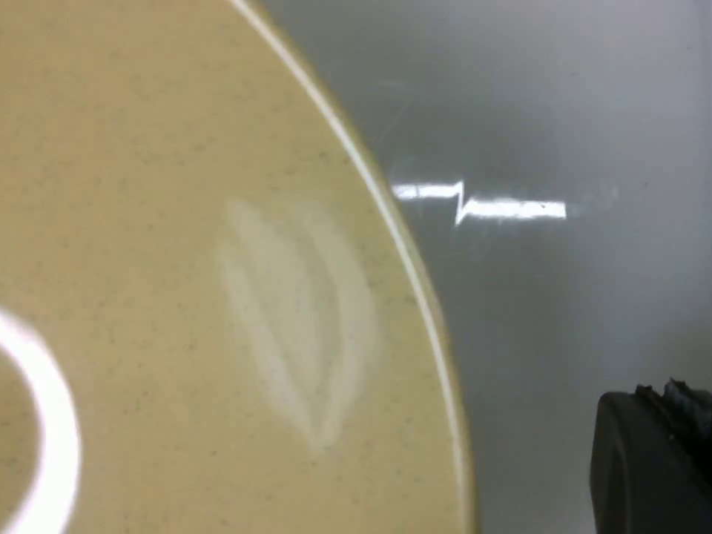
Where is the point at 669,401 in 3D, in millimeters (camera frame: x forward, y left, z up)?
(107, -52, -22)

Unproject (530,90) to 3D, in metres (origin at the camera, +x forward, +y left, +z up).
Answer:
(0.186, -0.049, 0.050)

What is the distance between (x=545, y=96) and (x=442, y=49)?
0.105 ft

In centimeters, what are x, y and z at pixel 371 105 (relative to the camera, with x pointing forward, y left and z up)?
(18.1, -0.4, 4.3)

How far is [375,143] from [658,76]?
3.38 inches

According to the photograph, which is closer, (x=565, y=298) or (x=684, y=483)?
(x=684, y=483)

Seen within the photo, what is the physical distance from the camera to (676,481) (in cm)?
8.6

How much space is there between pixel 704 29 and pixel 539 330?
103 millimetres

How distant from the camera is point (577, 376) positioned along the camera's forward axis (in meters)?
0.179

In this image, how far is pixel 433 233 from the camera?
0.179 metres

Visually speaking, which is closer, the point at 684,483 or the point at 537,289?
the point at 684,483

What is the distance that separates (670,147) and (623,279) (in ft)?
0.139

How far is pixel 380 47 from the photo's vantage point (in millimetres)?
182

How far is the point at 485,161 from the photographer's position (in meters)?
0.183

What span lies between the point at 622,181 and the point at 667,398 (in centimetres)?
9.4

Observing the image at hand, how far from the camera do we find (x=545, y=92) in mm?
186

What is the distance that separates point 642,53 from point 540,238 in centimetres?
6.4

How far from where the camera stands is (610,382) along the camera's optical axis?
7.12 inches

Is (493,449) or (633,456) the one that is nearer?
(633,456)

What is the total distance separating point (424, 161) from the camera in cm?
18.2

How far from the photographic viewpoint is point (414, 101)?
0.599 ft
